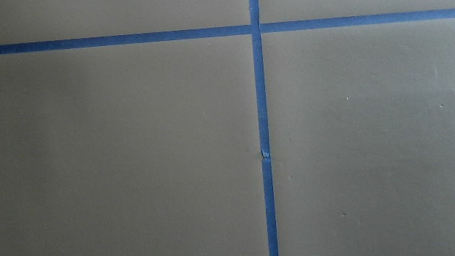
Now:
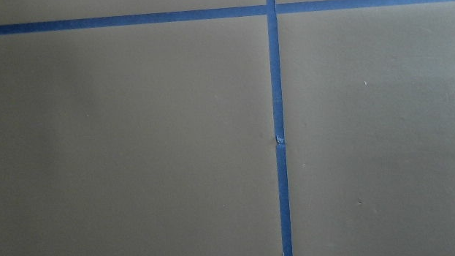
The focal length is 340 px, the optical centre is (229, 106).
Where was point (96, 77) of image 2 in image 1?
[87, 94]
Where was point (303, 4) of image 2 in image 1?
[286, 23]
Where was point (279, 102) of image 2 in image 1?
[264, 117]
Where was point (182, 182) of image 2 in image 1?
[170, 196]
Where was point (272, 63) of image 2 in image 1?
[257, 80]
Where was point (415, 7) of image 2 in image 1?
[393, 26]
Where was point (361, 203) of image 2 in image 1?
[345, 215]
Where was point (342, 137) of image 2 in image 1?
[326, 151]
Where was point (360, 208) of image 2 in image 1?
[344, 220]
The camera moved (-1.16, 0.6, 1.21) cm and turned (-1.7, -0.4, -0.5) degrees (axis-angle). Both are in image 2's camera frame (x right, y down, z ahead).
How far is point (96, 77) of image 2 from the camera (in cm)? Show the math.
Same point in image 1: (87, 94)
Lens distortion: small
Corrected for the turn = (87, 94) rotated by (1.7, 0.4, 0.5) degrees = (90, 83)
Parallax in x = 90 - 96 = -6 px, too small to triangulate
Estimated depth: about 34.8 cm
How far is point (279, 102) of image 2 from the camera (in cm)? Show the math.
Same point in image 1: (264, 117)
Lens distortion: small
Corrected for the turn = (264, 117) rotated by (1.7, 0.4, 0.5) degrees = (266, 107)
Parallax in x = 266 - 279 = -13 px
Pixels from centre = 266 - 229 = 37 px
Depth = (focal length * move right - pixels from centre * move ahead) / parallax = (340 * (-1.16) - 37 * 1.21) / (-13) = (-394.4 - 44.77) / (-13) = -439.17 / (-13) = 33.8 cm
